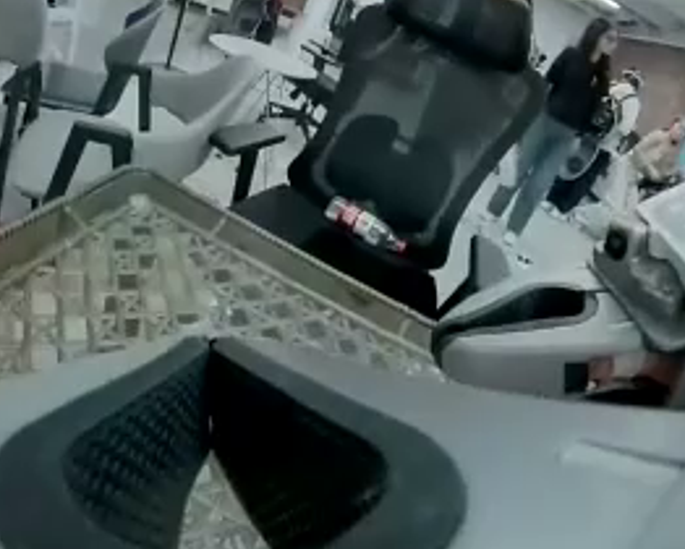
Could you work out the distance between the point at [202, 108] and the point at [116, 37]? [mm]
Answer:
353 mm
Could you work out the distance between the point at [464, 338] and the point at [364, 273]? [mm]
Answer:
739 mm
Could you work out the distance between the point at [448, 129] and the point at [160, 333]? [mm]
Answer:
855 mm
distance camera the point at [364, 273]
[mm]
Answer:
961 mm
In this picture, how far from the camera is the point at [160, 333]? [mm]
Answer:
374 mm
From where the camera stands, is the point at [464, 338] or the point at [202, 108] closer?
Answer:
The point at [464, 338]
